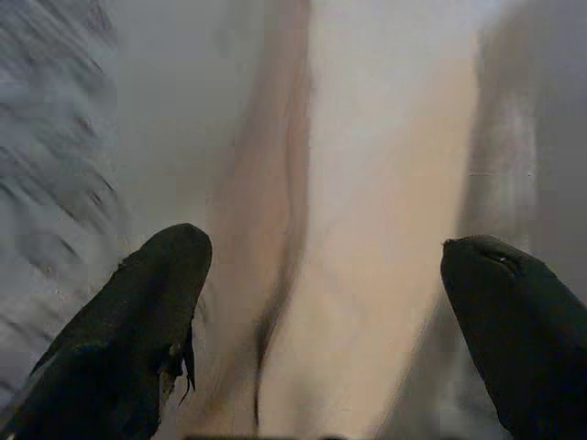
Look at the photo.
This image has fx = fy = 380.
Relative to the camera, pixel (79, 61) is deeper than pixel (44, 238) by 0.048 m.
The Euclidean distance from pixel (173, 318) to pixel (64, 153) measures 0.139 m.
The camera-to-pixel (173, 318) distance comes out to 0.078 m.
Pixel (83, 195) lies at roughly 0.178 m from the camera.
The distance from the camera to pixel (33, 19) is 0.188 m.
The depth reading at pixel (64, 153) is 0.177 m.
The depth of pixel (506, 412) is 0.075 m.
